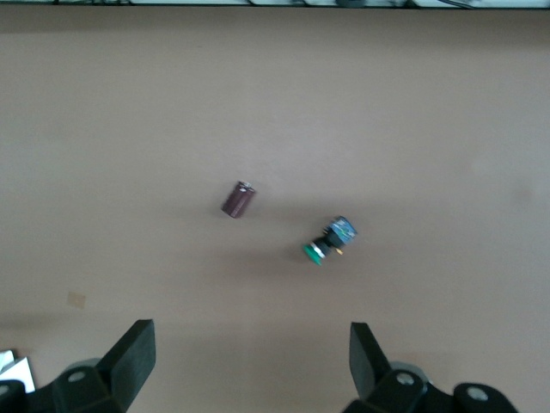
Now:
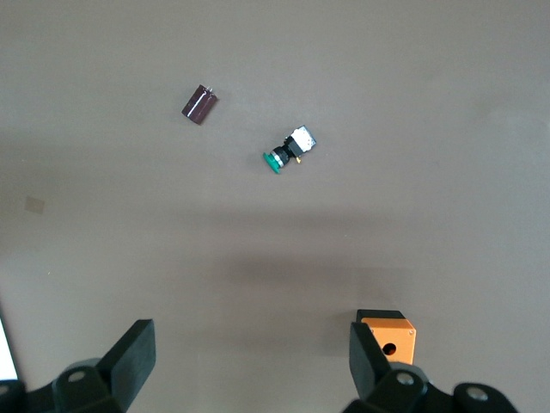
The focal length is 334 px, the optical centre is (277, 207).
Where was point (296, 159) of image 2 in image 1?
[337, 250]
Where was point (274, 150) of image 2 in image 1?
[314, 241]
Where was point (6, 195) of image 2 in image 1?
[49, 291]
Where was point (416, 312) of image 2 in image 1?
hidden
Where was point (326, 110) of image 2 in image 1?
[364, 198]
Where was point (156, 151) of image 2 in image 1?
[195, 244]
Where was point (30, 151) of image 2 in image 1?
[72, 248]
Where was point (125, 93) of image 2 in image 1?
[163, 189]
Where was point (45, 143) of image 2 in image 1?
[87, 239]
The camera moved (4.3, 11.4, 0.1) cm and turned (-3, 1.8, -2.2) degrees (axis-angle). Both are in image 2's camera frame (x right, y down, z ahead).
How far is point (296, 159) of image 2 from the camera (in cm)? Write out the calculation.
Same point in image 1: (337, 250)
Lens distortion: small
Corrected for the turn = (337, 250) rotated by (3, -1.8, 2.2) degrees = (325, 234)
Disparity in y = 234 - 159 = 75 px
Pixels from centre = 234 - 207 = 27 px
Depth = (focal length * move down - pixels from centre * move ahead) / disparity = (334 * 11.4 - 27 * 0.1) / 75 = (3807.6 - 2.7) / 75 = 3804.9 / 75 = 50.7 cm
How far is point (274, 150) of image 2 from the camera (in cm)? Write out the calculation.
Same point in image 1: (314, 241)
Lens distortion: small
Corrected for the turn = (314, 241) rotated by (3, -1.8, 2.2) degrees = (302, 225)
Disparity in y = 225 - 150 = 75 px
Pixels from centre = 225 - 207 = 18 px
Depth = (focal length * move down - pixels from centre * move ahead) / disparity = (334 * 11.4 - 18 * 0.1) / 75 = (3807.6 - 1.8) / 75 = 3805.8 / 75 = 50.7 cm
